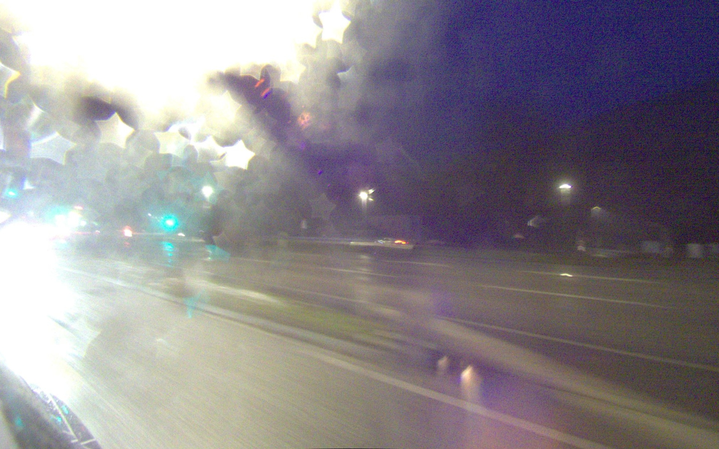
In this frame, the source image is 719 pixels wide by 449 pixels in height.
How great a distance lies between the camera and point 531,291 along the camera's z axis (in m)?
8.18

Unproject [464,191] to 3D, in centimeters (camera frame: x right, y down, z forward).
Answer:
(613, -174, 2070)

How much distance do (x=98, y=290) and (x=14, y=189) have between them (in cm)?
5238

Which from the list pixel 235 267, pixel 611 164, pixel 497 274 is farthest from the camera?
pixel 611 164

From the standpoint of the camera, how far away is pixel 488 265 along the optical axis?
534 inches

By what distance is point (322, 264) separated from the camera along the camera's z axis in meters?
14.6

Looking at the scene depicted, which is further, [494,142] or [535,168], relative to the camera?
[535,168]

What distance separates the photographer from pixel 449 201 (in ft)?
72.3

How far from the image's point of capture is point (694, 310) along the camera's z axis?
6215 millimetres

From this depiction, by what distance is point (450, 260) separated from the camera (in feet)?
53.6

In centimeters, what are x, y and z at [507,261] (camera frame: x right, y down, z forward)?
(625, 153, 1518)

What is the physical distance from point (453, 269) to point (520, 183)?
30.8ft

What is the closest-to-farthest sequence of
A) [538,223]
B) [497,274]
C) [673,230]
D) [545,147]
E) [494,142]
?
1. [497,274]
2. [545,147]
3. [494,142]
4. [538,223]
5. [673,230]

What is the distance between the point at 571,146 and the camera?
18741mm

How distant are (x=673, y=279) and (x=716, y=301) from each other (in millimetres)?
3167

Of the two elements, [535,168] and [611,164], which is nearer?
[611,164]

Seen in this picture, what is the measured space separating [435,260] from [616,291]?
8522mm

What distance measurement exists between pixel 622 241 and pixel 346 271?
50.0 meters

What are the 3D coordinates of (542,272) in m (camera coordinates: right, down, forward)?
(5.86, 1.48, 11.61)

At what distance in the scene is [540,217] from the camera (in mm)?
18868

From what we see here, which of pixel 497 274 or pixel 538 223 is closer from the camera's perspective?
pixel 497 274

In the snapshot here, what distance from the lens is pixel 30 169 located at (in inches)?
125

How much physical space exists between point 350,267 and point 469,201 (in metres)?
12.6
